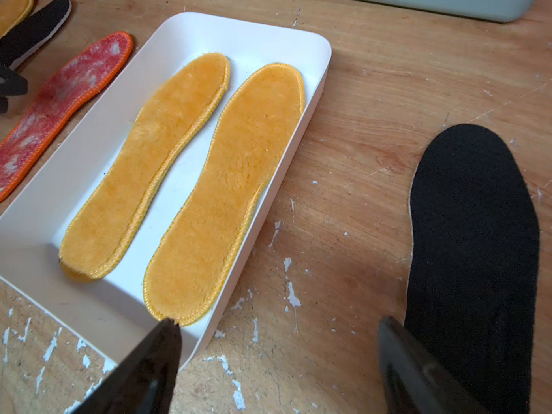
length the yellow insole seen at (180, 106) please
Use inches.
around 9.2 inches
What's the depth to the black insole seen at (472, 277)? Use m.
around 0.174 meters
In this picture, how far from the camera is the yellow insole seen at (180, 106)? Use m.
around 0.263 meters
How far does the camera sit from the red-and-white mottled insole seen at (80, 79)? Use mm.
around 316 millimeters
